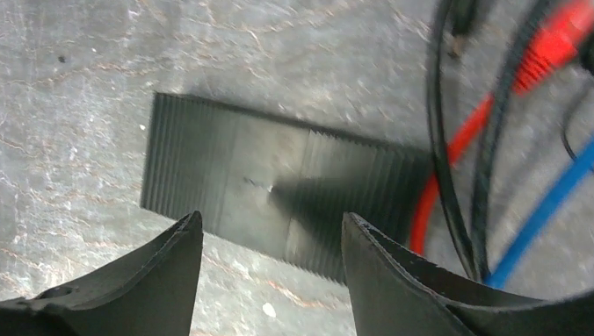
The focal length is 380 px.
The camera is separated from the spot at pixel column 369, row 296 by 4.2 inches.
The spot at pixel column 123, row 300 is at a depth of 2.7 inches.
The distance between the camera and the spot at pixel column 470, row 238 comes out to 6.2 inches.
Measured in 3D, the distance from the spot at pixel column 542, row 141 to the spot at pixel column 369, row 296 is 4.3 inches.
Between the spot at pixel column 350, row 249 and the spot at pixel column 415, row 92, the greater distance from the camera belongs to the spot at pixel column 415, row 92.
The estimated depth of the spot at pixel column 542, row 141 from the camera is 6.4 inches.
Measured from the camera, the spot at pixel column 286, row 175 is 6.9 inches away.
